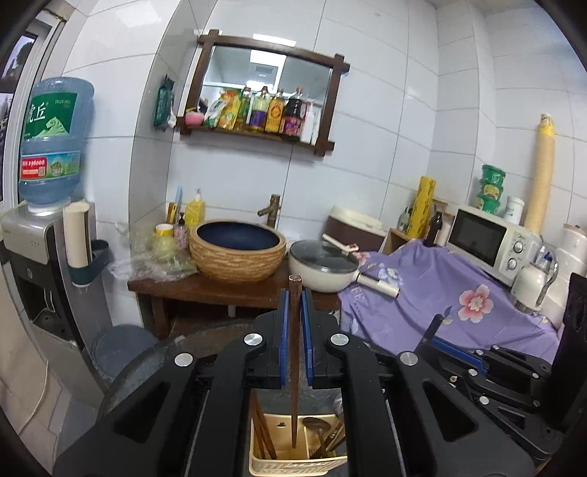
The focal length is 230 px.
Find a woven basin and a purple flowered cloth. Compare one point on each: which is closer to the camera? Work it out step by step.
Woven basin: pixel (229, 250), depth: about 70.2 cm
Purple flowered cloth: pixel (437, 280), depth: about 86.5 cm
Compare the depths: 70.2 < 86.5
Closer to the camera: woven basin
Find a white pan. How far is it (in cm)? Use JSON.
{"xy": [327, 267], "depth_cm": 78.7}
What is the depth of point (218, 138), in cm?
94.6
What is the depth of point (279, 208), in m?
1.05
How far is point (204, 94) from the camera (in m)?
0.86
